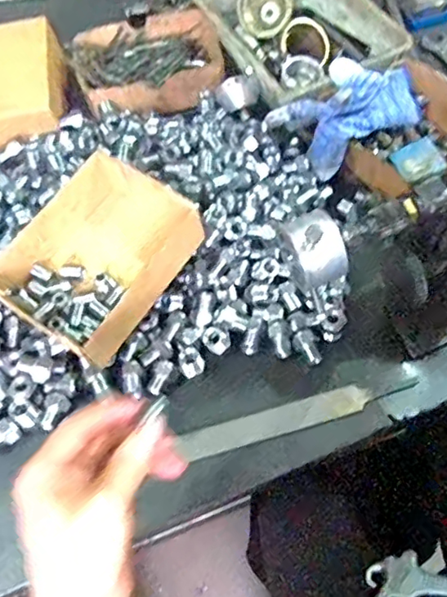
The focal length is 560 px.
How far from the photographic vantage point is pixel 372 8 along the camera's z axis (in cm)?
67.2

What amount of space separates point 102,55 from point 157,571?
790mm

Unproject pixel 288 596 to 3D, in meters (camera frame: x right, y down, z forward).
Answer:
(0.068, 0.312, 0.568)

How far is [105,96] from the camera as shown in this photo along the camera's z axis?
0.66 m

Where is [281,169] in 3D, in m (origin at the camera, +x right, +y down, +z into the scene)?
(0.064, -0.140, 0.612)

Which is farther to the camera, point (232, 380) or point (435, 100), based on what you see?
point (435, 100)

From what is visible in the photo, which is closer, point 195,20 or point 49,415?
point 49,415

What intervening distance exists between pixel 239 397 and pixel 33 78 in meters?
0.46

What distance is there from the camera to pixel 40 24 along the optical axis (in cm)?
70.9

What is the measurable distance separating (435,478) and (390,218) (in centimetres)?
34.8

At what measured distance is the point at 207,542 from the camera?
95.0 cm

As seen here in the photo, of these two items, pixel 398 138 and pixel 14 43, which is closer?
pixel 398 138

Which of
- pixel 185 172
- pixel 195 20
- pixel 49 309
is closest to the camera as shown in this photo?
pixel 49 309

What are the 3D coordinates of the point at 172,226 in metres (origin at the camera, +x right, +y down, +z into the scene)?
(-0.043, -0.062, 0.492)

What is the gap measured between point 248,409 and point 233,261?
0.14 m

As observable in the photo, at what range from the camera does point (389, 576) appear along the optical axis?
520 mm

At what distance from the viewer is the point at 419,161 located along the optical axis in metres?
0.58

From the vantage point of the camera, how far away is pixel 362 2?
0.68 meters

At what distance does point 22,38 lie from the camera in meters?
0.71

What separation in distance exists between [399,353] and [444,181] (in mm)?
180

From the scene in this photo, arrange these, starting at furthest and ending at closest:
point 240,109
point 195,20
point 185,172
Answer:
point 195,20 > point 240,109 > point 185,172

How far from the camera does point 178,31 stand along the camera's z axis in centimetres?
74.0

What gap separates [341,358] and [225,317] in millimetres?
112
